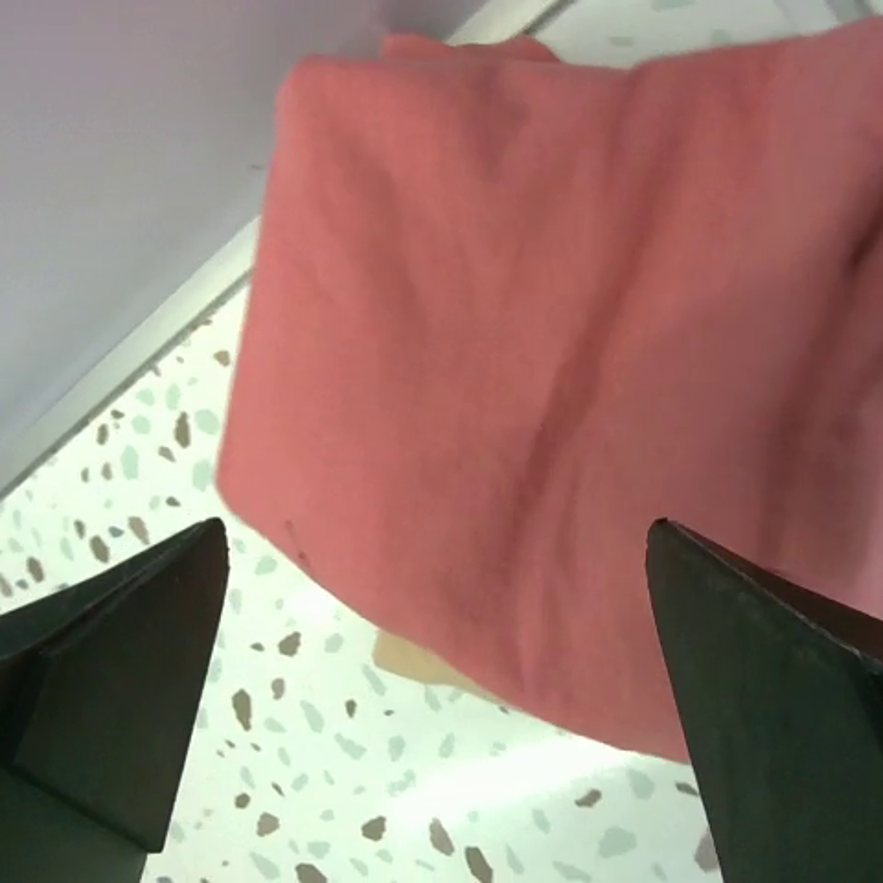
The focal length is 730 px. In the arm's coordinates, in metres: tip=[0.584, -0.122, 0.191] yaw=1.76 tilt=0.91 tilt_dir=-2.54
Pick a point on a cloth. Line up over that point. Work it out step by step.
Cloth: at (571, 304)
Going straight down, the gripper lands at: (575, 489)
Offset right in the image ≈ -0.004 m
Offset up in the image ≈ 0.061 m
Image right, in the arm's axes = (cos(yaw), sin(yaw)) = (cos(1.76), sin(1.76)) = (-0.188, 0.982)
Image up, in the arm's axes = (-sin(yaw), cos(yaw)) = (-0.982, -0.188)
Move = offset right · image right + offset up · image up = -0.004 · (-0.188, 0.982) + 0.061 · (-0.982, -0.188) = (-0.059, -0.015) m
Goal = tip + move = (0.584, -0.122) + (-0.059, -0.015) = (0.525, -0.137) m
Length of the move = √((-0.059)² + (-0.015)²) = 0.061 m
Lined up before moving (within 0.02 m)? 0.061 ≥ 0.02, so no
